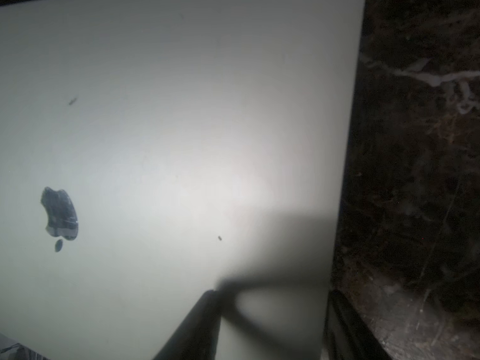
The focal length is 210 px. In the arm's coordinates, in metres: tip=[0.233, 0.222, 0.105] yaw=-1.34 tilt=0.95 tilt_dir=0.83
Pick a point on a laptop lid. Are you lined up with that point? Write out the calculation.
Laptop lid: at (165, 130)
Spot straight below the gripper: (270, 299)
Offset right in the image ≈ -0.014 m
Offset up in the image ≈ 0.062 m
Image right, in the arm's axes = (cos(yaw), sin(yaw)) = (cos(-1.34), sin(-1.34)) = (0.229, -0.973)
Image up, in the arm's axes = (-sin(yaw), cos(yaw)) = (0.973, 0.229)
Move = offset right · image right + offset up · image up = -0.014 · (0.229, -0.973) + 0.062 · (0.973, 0.229) = (0.057, 0.028) m
Goal = tip + move = (0.233, 0.222) + (0.057, 0.028) = (0.290, 0.250) m
Distance to move = √(0.057² + 0.028²) = 0.064 m
Lined up (within 0.02 m)? 0.064 ≥ 0.02, so no
